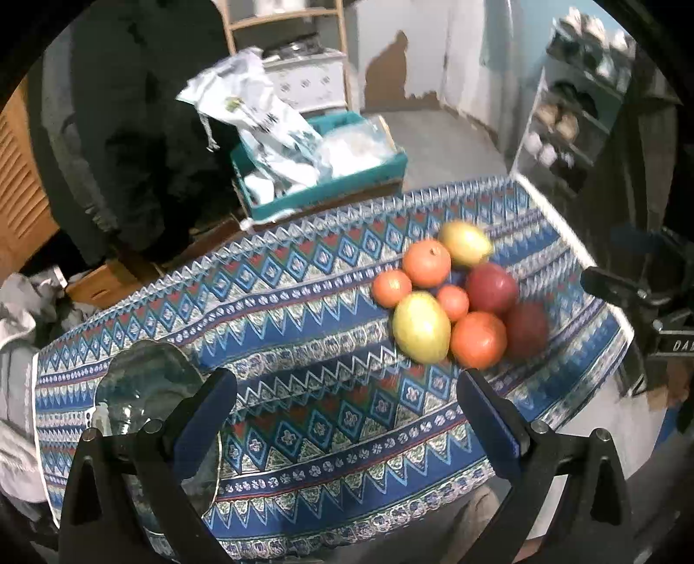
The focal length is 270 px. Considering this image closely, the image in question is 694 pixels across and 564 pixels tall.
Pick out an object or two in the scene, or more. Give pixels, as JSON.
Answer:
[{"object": "clear glass bowl", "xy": [148, 391]}]

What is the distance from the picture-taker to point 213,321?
30.1cm

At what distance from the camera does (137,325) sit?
31.5cm

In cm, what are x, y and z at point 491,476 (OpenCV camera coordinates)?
(15.1, 19.0, 19.6)

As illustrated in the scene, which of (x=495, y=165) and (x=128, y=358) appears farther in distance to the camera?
(x=495, y=165)

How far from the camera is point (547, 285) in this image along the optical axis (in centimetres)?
33.0

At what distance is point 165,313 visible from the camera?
32.4 cm

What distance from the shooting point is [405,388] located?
0.905 feet

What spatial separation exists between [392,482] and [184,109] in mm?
664

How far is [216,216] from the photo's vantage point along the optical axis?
74.5cm

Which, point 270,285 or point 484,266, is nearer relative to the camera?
point 484,266

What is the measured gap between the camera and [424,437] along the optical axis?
23.9 cm

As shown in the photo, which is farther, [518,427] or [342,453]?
[342,453]

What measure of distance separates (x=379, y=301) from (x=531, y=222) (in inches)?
13.18

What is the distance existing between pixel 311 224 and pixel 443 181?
88.0 centimetres

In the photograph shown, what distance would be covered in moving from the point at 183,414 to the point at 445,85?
6.664 feet

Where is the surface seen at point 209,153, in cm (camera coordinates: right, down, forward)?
(-28.4, -29.2, 45.0)

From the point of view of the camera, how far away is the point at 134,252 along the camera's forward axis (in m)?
0.651
